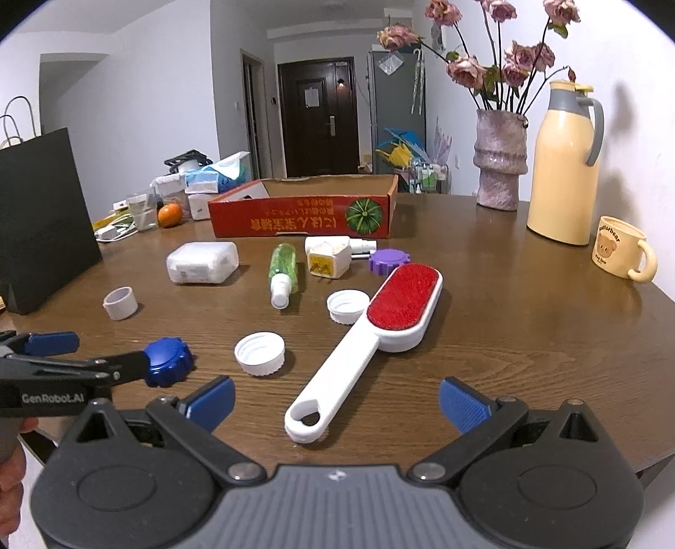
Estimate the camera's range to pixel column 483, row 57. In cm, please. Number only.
104.1

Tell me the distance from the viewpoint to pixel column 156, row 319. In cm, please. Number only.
32.5

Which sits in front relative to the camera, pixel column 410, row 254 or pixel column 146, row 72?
pixel column 410, row 254

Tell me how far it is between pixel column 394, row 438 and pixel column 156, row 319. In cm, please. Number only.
29.3

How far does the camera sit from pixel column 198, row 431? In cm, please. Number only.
6.8

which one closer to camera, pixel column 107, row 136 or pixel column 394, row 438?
pixel column 394, row 438

